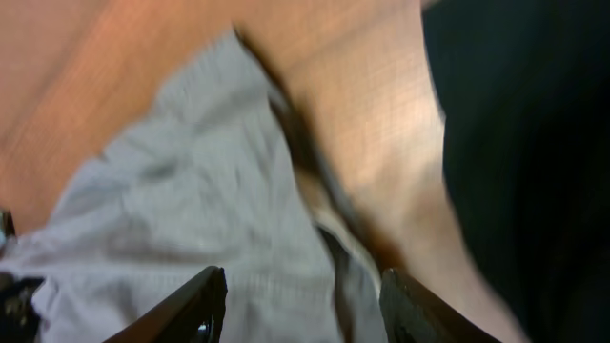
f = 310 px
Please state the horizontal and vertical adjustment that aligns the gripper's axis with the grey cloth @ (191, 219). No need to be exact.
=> 8cm left, 6cm down
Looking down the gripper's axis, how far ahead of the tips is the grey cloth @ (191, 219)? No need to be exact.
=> approx. 12cm
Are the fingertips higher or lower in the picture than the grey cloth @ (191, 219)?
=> lower
